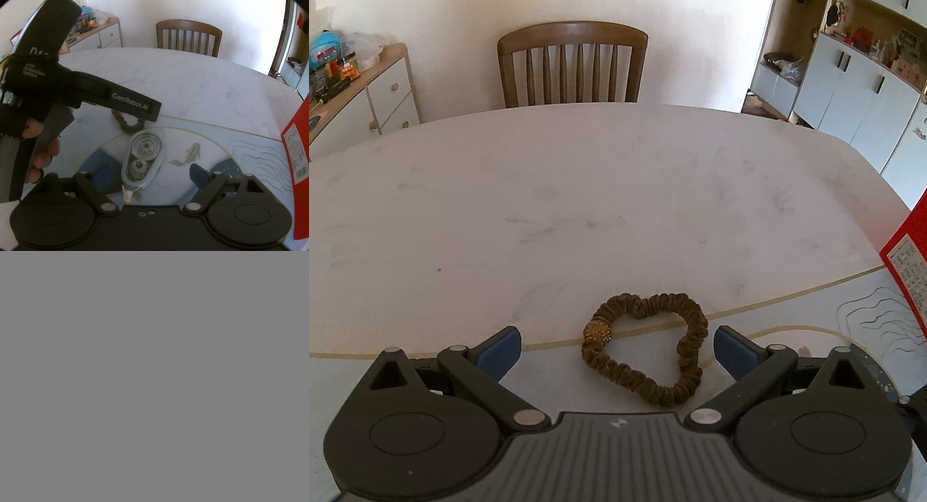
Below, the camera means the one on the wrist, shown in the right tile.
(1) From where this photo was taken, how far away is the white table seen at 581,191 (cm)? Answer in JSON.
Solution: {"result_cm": 24.6}
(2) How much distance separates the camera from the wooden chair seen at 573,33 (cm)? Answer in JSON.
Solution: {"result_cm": 71.2}
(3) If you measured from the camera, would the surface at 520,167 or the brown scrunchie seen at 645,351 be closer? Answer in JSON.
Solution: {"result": "brown scrunchie seen at 645,351"}
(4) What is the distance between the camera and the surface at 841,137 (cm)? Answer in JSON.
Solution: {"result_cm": 163.6}
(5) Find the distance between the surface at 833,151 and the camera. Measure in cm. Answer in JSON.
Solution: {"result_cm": 38.2}
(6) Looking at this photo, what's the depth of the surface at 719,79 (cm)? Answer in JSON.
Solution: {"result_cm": 101.0}
